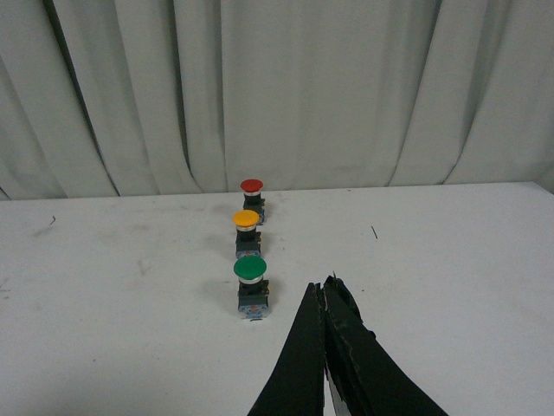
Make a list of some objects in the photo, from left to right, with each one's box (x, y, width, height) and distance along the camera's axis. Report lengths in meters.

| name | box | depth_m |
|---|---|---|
| grey curtain | [0, 0, 554, 199] | 0.583 |
| yellow push button | [233, 210, 27, 18] | 0.488 |
| green push button | [234, 256, 33, 25] | 0.393 |
| red push button | [241, 179, 22, 14] | 0.582 |

